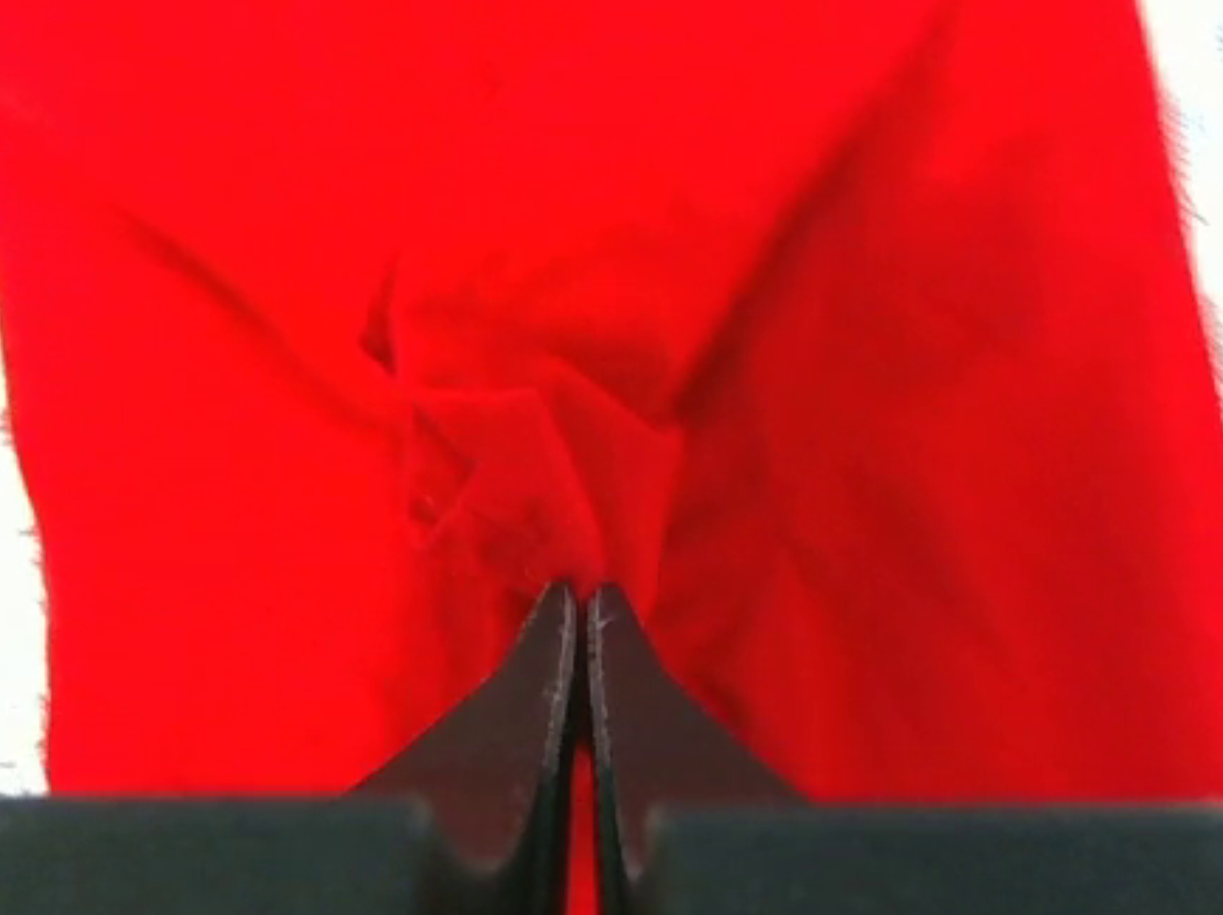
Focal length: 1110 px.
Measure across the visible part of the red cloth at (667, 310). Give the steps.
Actual size ≈ 21.4 cm
Edge pixels: (1, 310), (1196, 310)
Apparent size = 1196 - 1 = 1195 px
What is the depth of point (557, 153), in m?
0.180
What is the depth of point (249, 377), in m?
0.204
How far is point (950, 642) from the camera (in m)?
0.183
